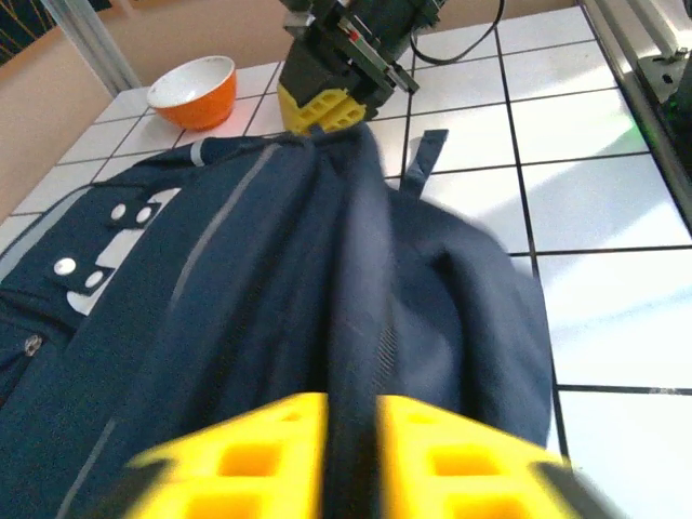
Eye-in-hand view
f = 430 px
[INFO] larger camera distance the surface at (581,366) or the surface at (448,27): The surface at (448,27).
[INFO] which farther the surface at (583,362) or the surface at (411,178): The surface at (411,178).
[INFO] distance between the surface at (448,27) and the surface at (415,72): 148 millimetres.
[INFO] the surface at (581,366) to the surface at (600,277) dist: 68 millimetres.
